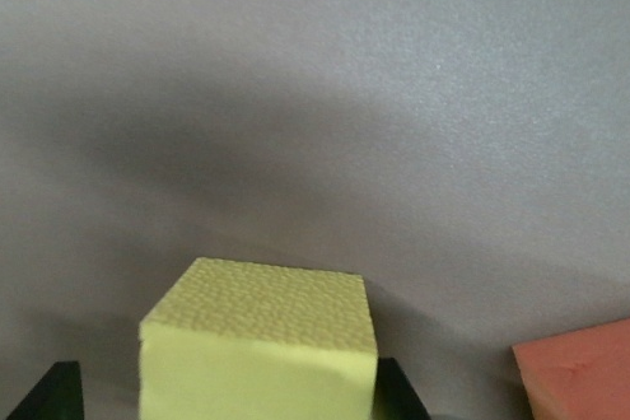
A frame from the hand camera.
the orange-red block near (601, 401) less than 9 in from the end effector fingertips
yes
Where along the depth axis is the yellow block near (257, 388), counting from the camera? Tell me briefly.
Looks like 4.4 in.
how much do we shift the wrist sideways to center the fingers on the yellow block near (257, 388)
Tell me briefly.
0.4 in to the right.
